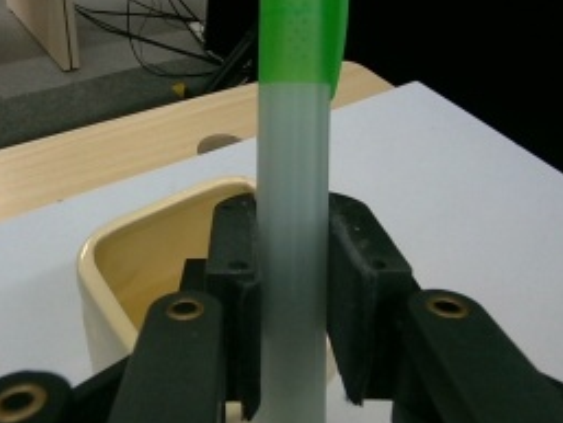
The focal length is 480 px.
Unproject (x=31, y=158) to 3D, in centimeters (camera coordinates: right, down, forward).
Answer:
(-20.3, -4.3, 37.1)

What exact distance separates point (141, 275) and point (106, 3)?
2279 mm

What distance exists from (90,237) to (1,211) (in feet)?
0.703

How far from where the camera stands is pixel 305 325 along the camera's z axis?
0.088 metres

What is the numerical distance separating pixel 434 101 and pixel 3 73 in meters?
1.626

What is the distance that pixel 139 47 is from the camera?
1893 mm

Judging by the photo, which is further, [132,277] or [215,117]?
[215,117]

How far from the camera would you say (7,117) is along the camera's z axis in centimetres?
144.2

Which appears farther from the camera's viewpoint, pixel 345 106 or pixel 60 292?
pixel 345 106

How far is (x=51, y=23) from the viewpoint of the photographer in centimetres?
161.9

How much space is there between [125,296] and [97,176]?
0.677ft

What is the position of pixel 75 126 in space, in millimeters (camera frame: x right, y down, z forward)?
(-664, -275, 1481)

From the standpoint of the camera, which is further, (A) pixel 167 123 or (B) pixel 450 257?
(A) pixel 167 123

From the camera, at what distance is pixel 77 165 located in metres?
0.376

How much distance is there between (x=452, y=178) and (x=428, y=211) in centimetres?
5.6

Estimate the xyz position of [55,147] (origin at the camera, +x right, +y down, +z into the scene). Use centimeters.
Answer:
(-19.0, -5.3, 38.6)

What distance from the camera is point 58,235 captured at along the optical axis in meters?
0.298

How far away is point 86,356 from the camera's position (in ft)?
0.810

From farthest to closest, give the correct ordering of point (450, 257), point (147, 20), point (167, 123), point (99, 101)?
point (147, 20), point (99, 101), point (167, 123), point (450, 257)

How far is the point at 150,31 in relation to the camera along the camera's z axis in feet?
6.553

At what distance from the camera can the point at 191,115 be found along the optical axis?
0.454 meters

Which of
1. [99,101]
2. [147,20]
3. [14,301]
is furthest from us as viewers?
[147,20]

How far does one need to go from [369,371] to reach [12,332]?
23.6cm
